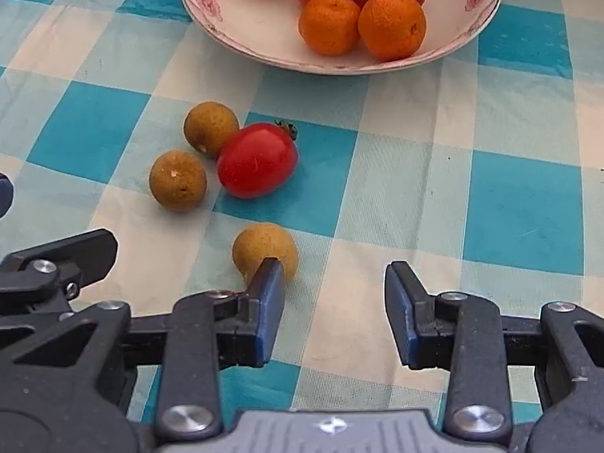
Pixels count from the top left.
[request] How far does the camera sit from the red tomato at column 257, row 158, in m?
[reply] 0.208 meters
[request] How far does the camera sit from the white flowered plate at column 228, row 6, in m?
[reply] 0.273 meters
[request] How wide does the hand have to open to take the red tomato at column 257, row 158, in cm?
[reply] 3.5 centimeters
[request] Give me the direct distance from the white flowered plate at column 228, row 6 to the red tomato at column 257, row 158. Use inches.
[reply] 4.4 inches
